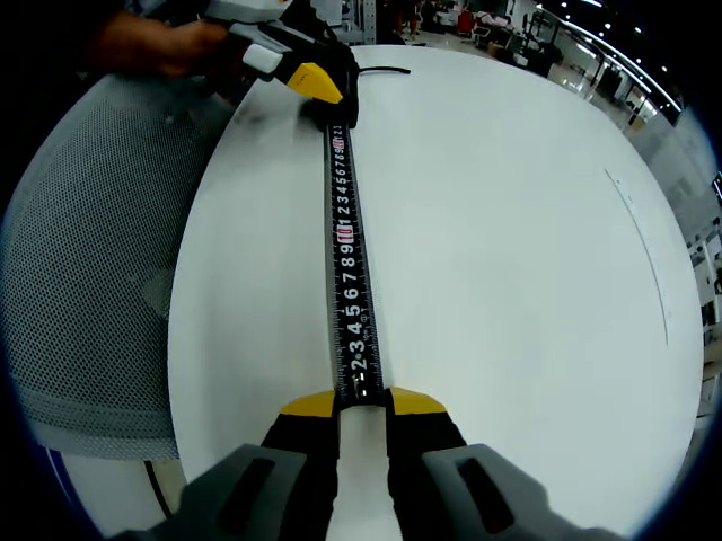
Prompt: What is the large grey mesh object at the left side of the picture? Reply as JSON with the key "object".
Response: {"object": "mesh chair"}

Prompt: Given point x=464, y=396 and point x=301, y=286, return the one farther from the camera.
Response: point x=301, y=286

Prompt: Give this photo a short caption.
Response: Grippers stretching out a tape measure

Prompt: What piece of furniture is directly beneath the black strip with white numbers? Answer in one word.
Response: Table

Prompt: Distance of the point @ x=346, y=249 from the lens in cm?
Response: 14.6 cm

